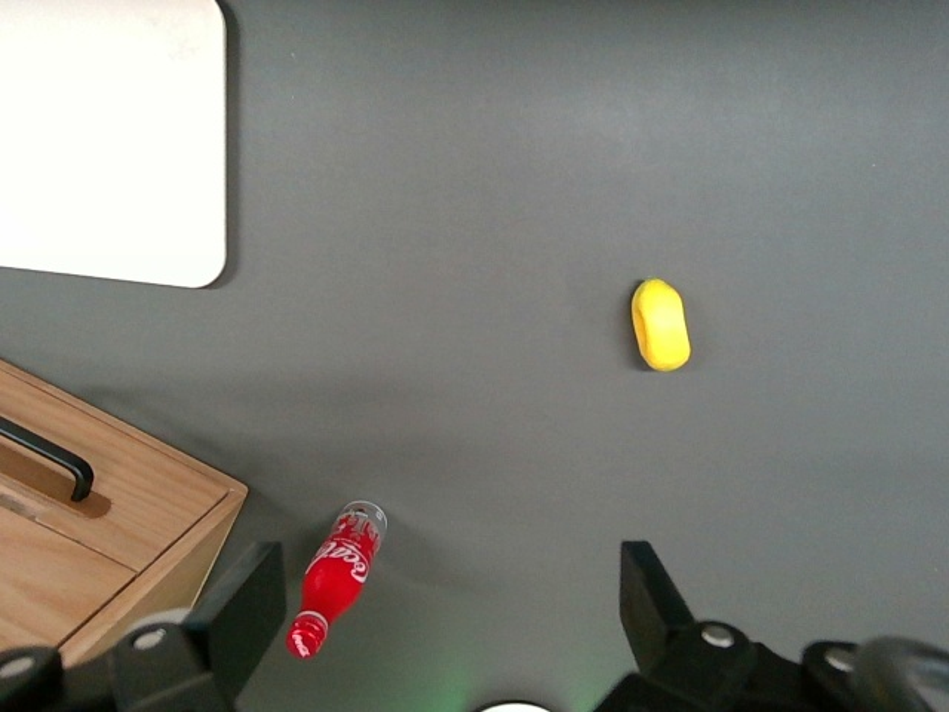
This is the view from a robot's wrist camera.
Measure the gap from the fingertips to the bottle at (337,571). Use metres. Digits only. 0.383
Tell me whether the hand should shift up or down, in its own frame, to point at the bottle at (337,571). down
